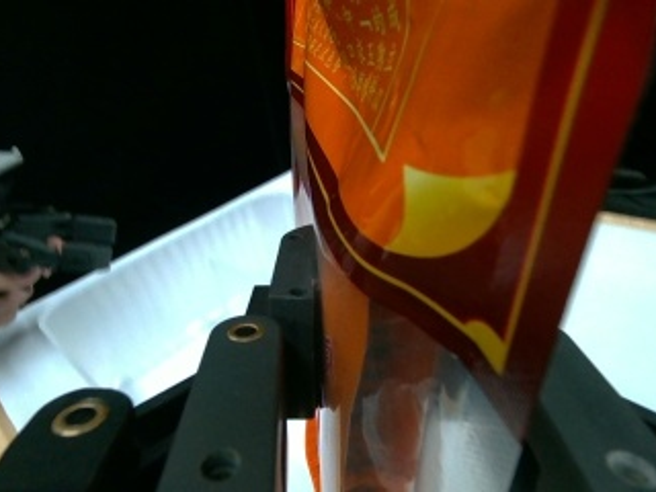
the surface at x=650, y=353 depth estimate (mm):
314
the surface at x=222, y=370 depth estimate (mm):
68
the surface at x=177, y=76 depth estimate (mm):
1188
